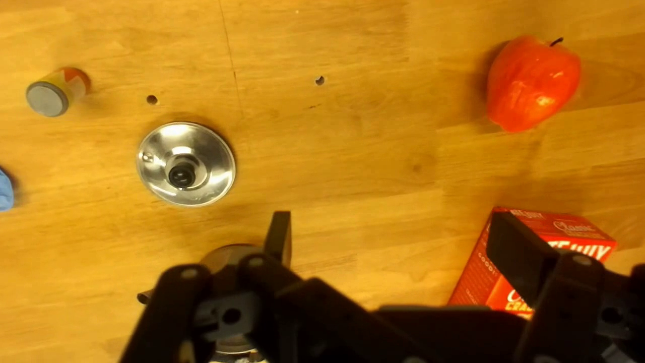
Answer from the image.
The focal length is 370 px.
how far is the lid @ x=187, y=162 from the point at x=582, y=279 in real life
333 mm

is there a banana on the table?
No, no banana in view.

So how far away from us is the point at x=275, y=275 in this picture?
107 mm

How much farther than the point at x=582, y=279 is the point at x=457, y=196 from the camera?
343 mm

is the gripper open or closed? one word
Open

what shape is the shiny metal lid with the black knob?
It's round.

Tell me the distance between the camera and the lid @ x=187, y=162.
362 mm

